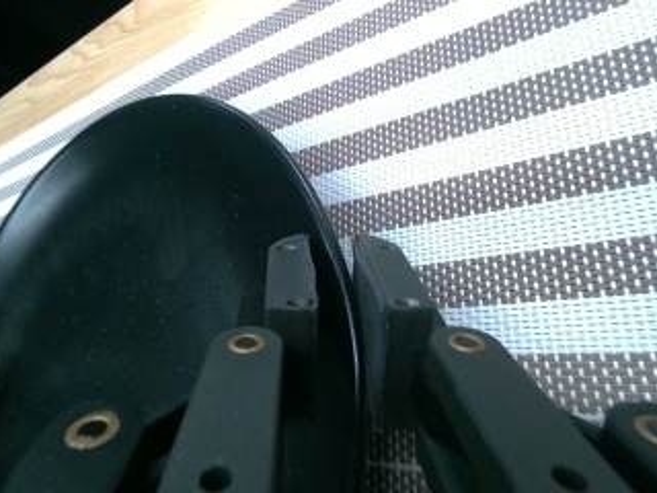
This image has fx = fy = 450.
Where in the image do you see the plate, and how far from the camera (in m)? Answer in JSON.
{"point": [138, 268], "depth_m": 0.166}
